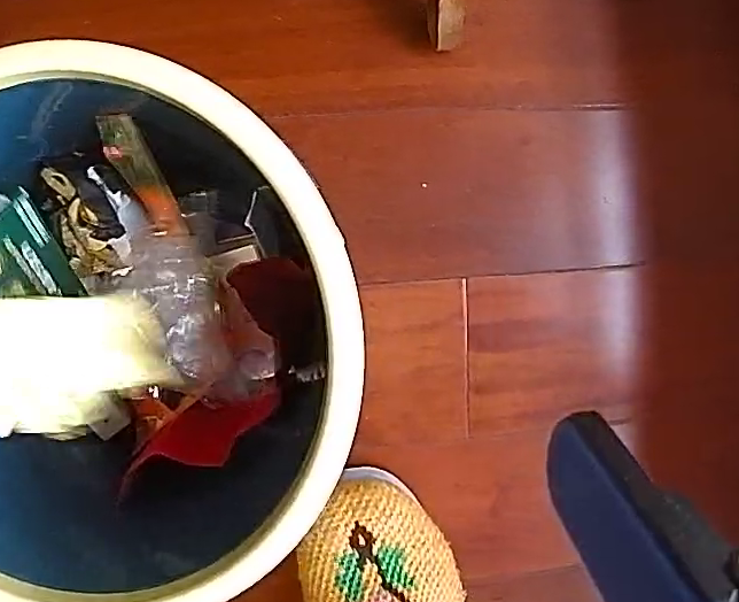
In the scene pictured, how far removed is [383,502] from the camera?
1.563 ft

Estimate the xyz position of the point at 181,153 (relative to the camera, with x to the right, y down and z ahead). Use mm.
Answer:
(-96, -75, 349)

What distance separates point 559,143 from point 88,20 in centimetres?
36.9

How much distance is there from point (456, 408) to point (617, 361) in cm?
13.4

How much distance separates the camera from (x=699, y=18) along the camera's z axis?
0.52m

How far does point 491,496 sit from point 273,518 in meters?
0.30

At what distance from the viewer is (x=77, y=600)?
0.855 ft

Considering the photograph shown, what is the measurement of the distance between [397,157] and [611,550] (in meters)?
0.44

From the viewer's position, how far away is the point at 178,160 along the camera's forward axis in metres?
0.35

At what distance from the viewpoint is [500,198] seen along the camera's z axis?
0.52 metres

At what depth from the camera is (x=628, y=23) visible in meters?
0.51

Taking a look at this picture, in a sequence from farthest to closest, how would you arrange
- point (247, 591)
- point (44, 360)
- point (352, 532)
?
1. point (247, 591)
2. point (352, 532)
3. point (44, 360)

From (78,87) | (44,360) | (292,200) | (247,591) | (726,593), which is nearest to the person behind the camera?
(726,593)

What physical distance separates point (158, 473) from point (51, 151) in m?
0.19

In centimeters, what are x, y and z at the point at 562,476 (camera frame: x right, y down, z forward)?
(3.2, 2.9, 11.2)

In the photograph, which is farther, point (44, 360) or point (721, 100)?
point (721, 100)

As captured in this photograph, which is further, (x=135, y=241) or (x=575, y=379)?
(x=575, y=379)

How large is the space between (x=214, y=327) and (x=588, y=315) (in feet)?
0.98

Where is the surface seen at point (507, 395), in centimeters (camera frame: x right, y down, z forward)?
(10.6, 7.3, 53.2)

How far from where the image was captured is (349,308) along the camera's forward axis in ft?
0.84

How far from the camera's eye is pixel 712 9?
20.35 inches

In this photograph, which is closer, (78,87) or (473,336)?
(78,87)

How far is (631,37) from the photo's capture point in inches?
20.23
